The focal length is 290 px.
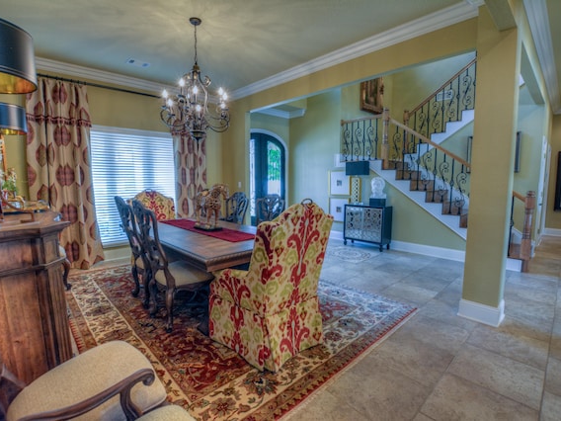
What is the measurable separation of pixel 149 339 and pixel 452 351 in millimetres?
2399

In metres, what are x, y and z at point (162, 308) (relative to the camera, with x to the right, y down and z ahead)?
(-1.20, 0.99, 2.89)

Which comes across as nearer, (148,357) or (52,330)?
(52,330)

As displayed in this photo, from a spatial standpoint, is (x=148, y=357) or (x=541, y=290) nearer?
(x=148, y=357)

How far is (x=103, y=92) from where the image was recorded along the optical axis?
4.47 metres

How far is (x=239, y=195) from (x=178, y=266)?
1.71m

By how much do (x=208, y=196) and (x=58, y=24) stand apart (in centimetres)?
246

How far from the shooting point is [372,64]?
3.52 m

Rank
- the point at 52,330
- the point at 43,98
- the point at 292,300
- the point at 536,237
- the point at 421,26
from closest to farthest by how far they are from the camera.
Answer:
the point at 52,330 < the point at 292,300 < the point at 421,26 < the point at 43,98 < the point at 536,237

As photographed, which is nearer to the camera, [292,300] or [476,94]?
[292,300]

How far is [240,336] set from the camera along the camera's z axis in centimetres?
209

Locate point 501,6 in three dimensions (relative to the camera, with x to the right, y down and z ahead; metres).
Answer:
(1.64, -1.51, 2.15)

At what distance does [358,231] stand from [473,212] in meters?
3.03

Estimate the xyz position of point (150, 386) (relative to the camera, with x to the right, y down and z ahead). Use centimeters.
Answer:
(-52, 70, 114)

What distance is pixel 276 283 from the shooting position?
1841mm

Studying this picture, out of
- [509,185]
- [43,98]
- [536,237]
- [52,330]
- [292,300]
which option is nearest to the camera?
[52,330]

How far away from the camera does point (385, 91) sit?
713 centimetres

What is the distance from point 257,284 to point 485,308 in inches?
87.0

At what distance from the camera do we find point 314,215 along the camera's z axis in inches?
74.7

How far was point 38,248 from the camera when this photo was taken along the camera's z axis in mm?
1260

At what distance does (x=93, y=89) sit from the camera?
438cm

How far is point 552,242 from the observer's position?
623cm

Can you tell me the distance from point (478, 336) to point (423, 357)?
0.67 meters
